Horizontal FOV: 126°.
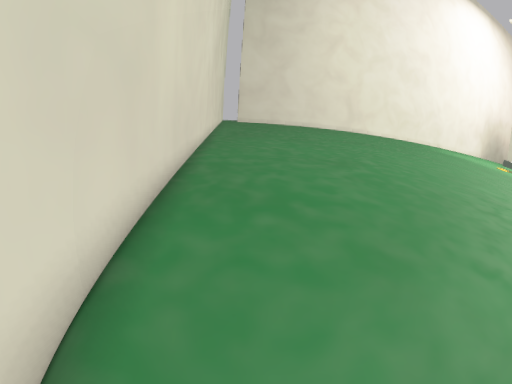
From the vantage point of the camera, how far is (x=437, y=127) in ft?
9.204

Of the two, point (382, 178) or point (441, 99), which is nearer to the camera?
point (382, 178)

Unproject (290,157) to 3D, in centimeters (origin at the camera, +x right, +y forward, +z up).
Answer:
(9.1, 60.5, 9.1)

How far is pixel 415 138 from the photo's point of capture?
282.8 cm

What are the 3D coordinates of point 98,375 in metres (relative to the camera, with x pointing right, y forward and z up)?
(-0.074, 0.068, -0.086)

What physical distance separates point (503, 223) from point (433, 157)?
1.135 m

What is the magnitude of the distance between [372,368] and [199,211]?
0.221 meters

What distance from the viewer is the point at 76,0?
7.0 cm

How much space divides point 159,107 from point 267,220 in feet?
0.647

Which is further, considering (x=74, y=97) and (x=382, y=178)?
(x=382, y=178)

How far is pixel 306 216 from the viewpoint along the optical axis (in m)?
0.260

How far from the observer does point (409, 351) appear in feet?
0.292

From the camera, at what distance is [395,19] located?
86.83 inches

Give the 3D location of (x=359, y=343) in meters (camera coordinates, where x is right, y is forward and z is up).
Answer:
(0.057, 0.101, -0.083)

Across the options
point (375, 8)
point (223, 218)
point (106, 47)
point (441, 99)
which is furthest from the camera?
point (441, 99)

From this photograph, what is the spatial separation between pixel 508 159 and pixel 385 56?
10.092ft

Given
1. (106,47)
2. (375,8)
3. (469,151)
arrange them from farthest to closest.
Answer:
(469,151) > (375,8) > (106,47)

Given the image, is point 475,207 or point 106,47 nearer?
point 106,47

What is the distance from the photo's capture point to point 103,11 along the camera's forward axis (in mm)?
100

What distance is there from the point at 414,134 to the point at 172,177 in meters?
3.557

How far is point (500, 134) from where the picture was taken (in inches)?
118.48

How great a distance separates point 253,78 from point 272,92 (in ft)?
0.875

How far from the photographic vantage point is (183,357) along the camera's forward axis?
0.297ft
